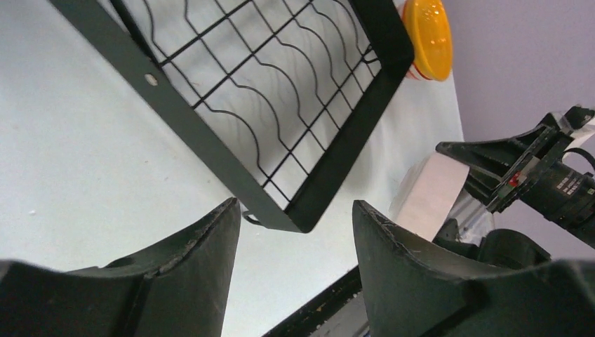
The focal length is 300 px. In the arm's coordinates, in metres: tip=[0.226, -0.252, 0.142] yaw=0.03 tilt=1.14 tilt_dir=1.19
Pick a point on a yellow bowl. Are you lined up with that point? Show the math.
Yellow bowl: at (424, 17)
Going straight down, the gripper lands at: (191, 203)
Offset right in the image ≈ 0.279 m
Offset up in the image ≈ 0.244 m
Image right, in the arm's axes = (cos(yaw), sin(yaw)) = (cos(0.03), sin(0.03)) = (1.000, 0.030)
Image up, in the arm's axes = (-sin(yaw), cos(yaw)) = (-0.030, 1.000)
Move = offset right · image right + offset up · image up = 0.279 · (1.000, 0.030) + 0.244 · (-0.030, 1.000) = (0.272, 0.252) m
Goal = tip + move = (0.226, -0.252) + (0.272, 0.252) = (0.498, 0.000) m
Length of the move = √(0.272² + 0.252²) = 0.371 m
Lined up (within 0.02 m)? 0.371 ≥ 0.02, so no
